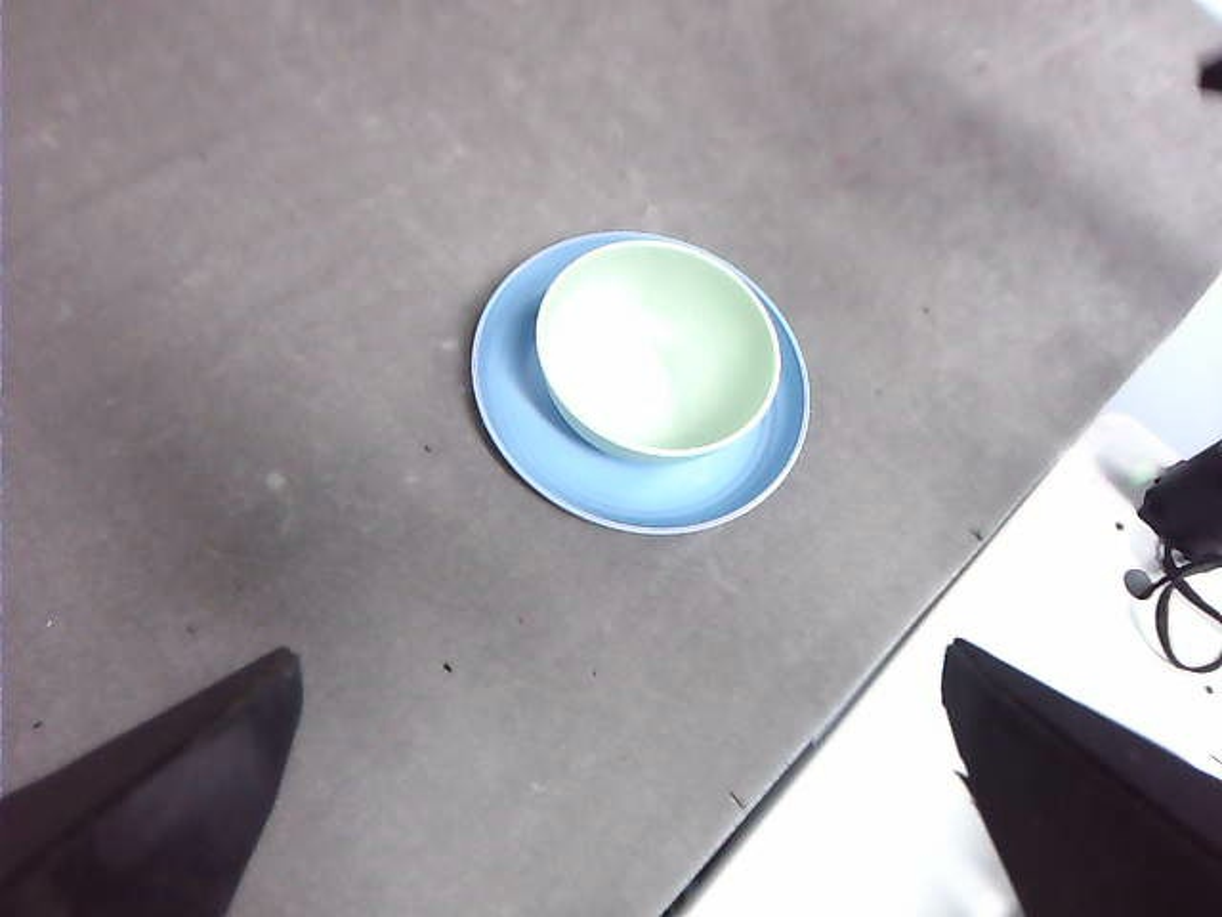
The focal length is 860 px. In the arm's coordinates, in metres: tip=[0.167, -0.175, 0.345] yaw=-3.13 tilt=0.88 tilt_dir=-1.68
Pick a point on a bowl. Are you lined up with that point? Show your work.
Bowl: at (659, 344)
Where the gripper would land if it went straight down: (528, 865)
Gap right in the picture ≈ 0.064 m
Gap up in the picture ≈ 0.288 m
Picture right, in the arm's axes = (cos(yaw), sin(yaw)) = (cos(-3.13), sin(-3.13)) = (-1.000, -0.012)
Picture up, in the arm's axes = (-sin(yaw), cos(yaw)) = (0.012, -1.000)
Move = gap right × picture right + gap up × picture up = 0.064 × (-1.000, -0.012) + 0.288 × (0.012, -1.000) = (-0.061, -0.289) m
Target = tip + move = (0.167, -0.175) + (-0.061, -0.289) = (0.106, -0.464) m
Distance to move = √((-0.061)² + (-0.289)²) = 0.295 m
Lined up (within 0.02 m)? 0.295 ≥ 0.02, so no
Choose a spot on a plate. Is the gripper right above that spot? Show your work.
Plate: at (518, 402)
Where the gripper would land if it went straight down: (528, 865)
Gap right in the picture ≈ -0.019 m
Gap up in the picture ≈ 0.242 m
Picture right, in the arm's axes = (cos(yaw), sin(yaw)) = (cos(-3.13), sin(-3.13)) = (-1.000, -0.012)
Picture up, in the arm's axes = (-sin(yaw), cos(yaw)) = (0.012, -1.000)
Move = gap right × picture right + gap up × picture up = -0.019 × (-1.000, -0.012) + 0.242 × (0.012, -1.000) = (0.022, -0.242) m
Target = tip + move = (0.167, -0.175) + (0.022, -0.242) = (0.189, -0.417) m
Distance to move = √(0.022² + (-0.242)²) = 0.243 m
Lined up (within 0.02 m)? 0.243 ≥ 0.02, so no
